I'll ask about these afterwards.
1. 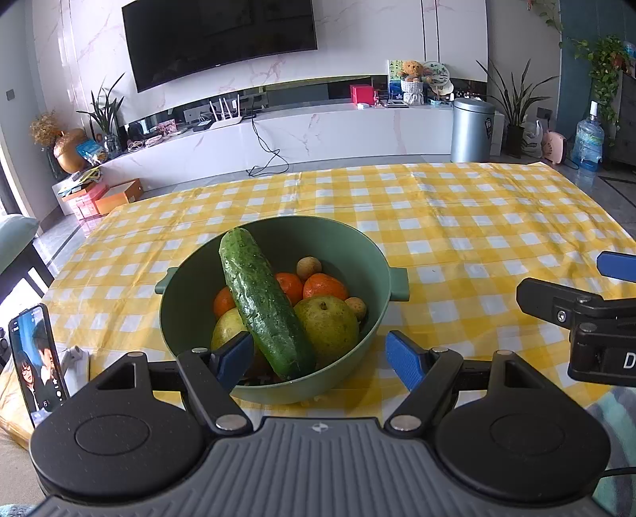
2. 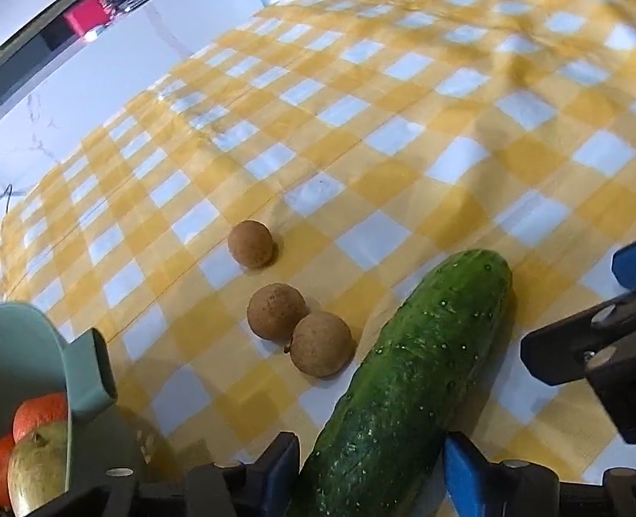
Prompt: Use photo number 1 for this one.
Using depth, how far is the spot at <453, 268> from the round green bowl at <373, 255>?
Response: Approximately 0.14 m

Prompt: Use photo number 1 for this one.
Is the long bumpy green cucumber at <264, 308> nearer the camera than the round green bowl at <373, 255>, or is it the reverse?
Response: The long bumpy green cucumber

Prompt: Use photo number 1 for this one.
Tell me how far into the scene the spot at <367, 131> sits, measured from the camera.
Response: Approximately 1.62 m

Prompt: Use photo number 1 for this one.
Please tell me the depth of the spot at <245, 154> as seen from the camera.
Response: Approximately 1.67 m

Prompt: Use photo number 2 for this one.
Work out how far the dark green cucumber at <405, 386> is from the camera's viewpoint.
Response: Approximately 0.14 m

